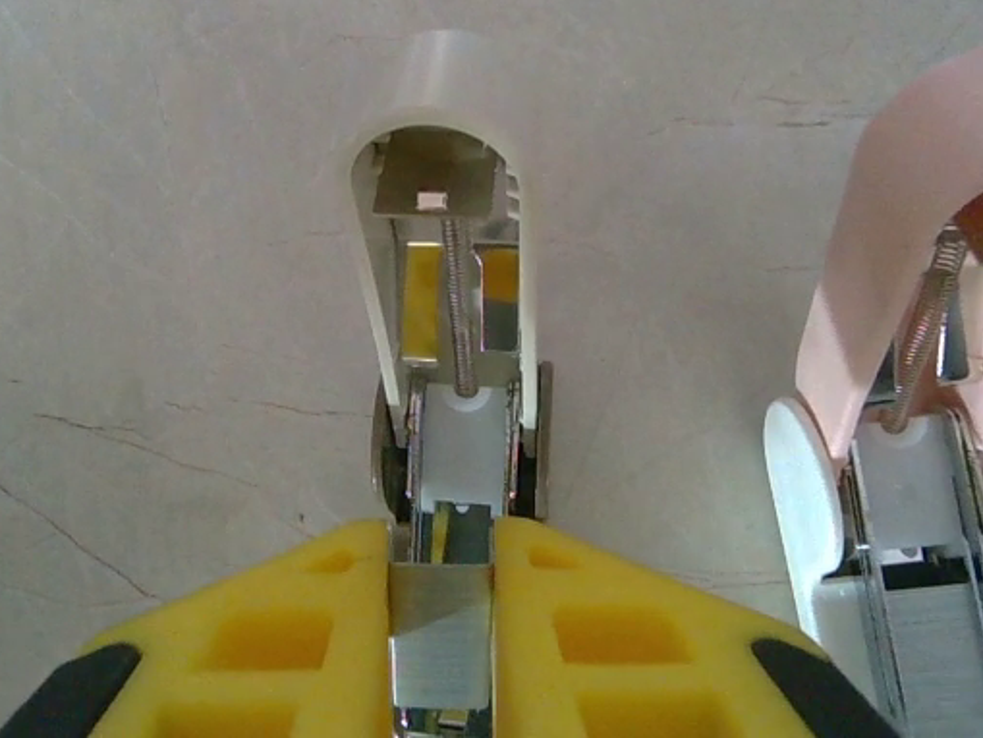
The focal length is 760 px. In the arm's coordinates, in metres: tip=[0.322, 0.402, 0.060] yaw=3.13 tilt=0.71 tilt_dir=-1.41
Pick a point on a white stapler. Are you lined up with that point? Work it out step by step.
White stapler: pixel (445, 120)
Spot straight below the gripper: (440, 560)
Gap right in the image ≈ 0.005 m
Gap up in the image ≈ 0.045 m
Image right, in the arm's axes = (cos(yaw), sin(yaw)) = (cos(3.13), sin(3.13)) = (-1.000, 0.012)
Image up, in the arm's axes = (-sin(yaw), cos(yaw)) = (-0.012, -1.000)
Move = gap right · image right + gap up · image up = 0.005 · (-1.000, 0.012) + 0.045 · (-0.012, -1.000) = (-0.006, -0.045) m
New position = tip + move = (0.322, 0.402) + (-0.006, -0.045) = (0.316, 0.357) m
Distance to move = √((-0.006)² + (-0.045)²) = 0.045 m
Lined up (within 0.02 m)? 0.045 ≥ 0.02, so no
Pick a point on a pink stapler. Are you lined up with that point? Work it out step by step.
Pink stapler: pixel (927, 198)
Spot straight below the gripper: (440, 560)
Gap right in the image ≈ 0.052 m
Gap up in the image ≈ 0.037 m
Image right, in the arm's axes = (cos(yaw), sin(yaw)) = (cos(3.13), sin(3.13)) = (-1.000, 0.012)
Image up, in the arm's axes = (-sin(yaw), cos(yaw)) = (-0.012, -1.000)
Move = gap right · image right + gap up · image up = 0.052 · (-1.000, 0.012) + 0.037 · (-0.012, -1.000) = (-0.052, -0.036) m
New position = tip + move = (0.322, 0.402) + (-0.052, -0.036) = (0.270, 0.366) m
Distance to move = √((-0.052)² + (-0.036)²) = 0.063 m
Lined up (within 0.02 m)? 0.063 ≥ 0.02, so no
